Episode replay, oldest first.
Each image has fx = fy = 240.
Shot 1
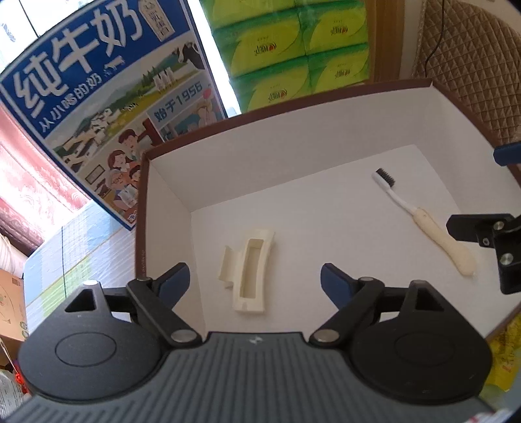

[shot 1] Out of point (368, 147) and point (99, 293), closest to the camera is point (99, 293).
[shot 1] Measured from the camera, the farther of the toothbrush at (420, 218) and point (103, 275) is point (103, 275).
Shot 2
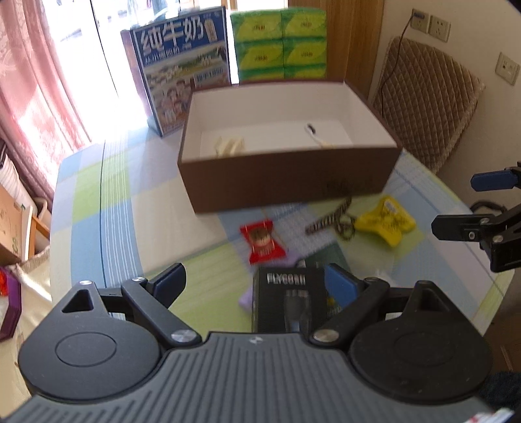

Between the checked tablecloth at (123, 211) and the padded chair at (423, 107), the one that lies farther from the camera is the padded chair.
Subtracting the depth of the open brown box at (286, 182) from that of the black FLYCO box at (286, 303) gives -0.116 metres.
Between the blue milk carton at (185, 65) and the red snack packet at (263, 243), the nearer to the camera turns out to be the red snack packet.
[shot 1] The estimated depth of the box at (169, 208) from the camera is 0.244 metres.
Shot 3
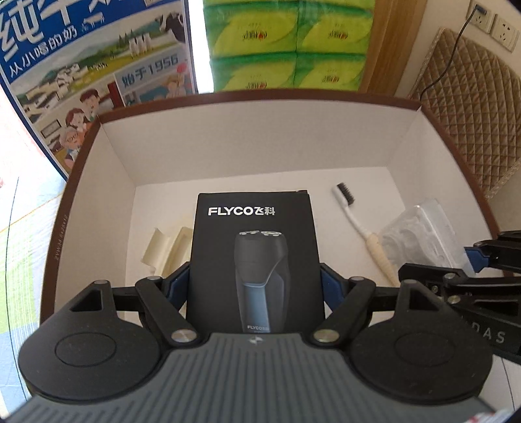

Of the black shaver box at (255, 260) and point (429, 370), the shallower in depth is point (429, 370).
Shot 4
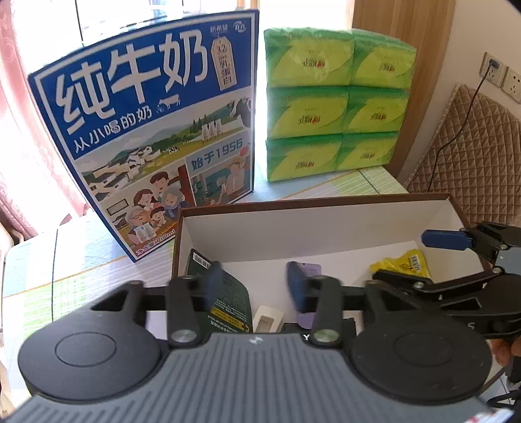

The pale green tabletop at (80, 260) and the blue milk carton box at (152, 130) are 0.257 metres apart.
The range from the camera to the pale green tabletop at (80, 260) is 0.309 metres.
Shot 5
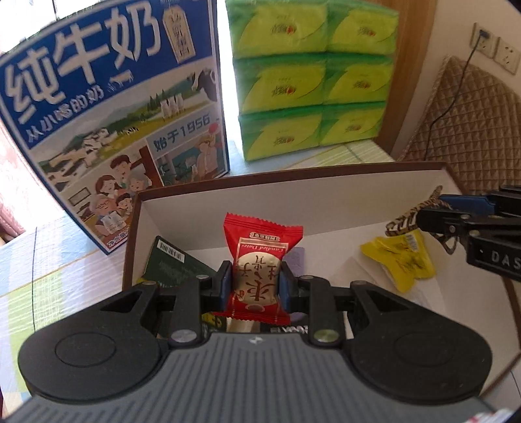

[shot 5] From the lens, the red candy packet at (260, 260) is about 0.138 metres away.
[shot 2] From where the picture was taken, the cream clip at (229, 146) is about 0.473 metres away.
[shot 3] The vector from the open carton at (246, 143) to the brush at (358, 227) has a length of 0.153 metres.
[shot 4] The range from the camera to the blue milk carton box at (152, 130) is 0.215 metres.
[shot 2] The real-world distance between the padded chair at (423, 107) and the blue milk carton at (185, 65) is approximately 0.845 metres.
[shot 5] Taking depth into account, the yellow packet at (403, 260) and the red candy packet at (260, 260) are 0.212 metres apart.
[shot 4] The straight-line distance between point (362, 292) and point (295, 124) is 0.300 metres.
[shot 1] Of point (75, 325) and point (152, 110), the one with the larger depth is point (152, 110).
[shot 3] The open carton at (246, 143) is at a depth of 0.245 metres.
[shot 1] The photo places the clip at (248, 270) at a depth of 0.234 metres.
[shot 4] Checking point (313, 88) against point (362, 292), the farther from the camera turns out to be point (313, 88).
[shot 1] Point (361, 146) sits 0.282 metres from the camera.
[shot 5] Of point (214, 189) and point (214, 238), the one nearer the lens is point (214, 189).
